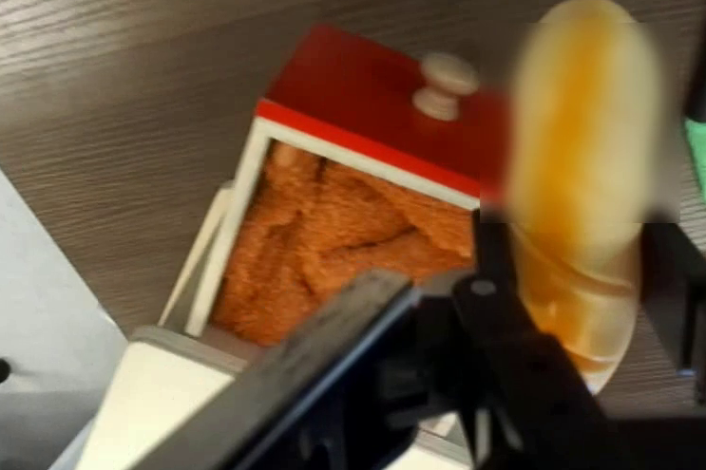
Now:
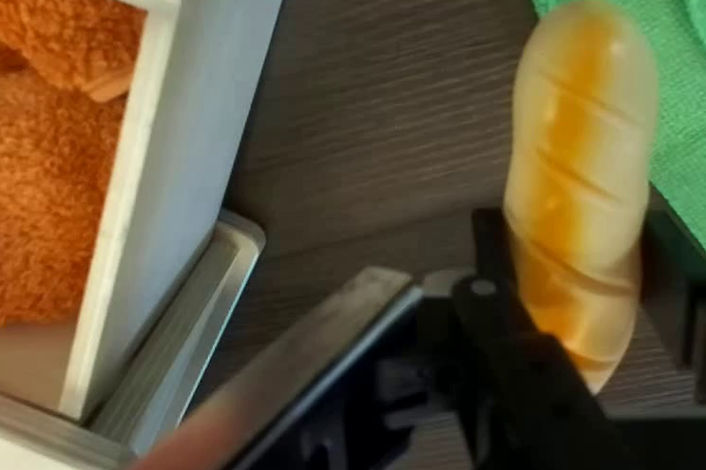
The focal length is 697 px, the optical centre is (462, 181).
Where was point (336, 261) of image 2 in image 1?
hidden
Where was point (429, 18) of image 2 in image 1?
hidden
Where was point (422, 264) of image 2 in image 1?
hidden
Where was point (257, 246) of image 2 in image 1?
hidden
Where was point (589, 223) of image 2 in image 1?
moved
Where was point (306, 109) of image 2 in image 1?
hidden
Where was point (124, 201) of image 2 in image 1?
hidden
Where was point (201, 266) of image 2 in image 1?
hidden
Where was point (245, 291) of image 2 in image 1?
hidden
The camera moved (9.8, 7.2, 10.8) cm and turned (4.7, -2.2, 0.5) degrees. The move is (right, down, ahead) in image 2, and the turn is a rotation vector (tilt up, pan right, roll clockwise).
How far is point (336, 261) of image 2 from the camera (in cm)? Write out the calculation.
Match in image 1: hidden, so can't triangulate
Estimated depth ≈ 26.8 cm
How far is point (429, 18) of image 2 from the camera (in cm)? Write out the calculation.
Match in image 1: hidden, so can't triangulate
Estimated depth ≈ 21.6 cm
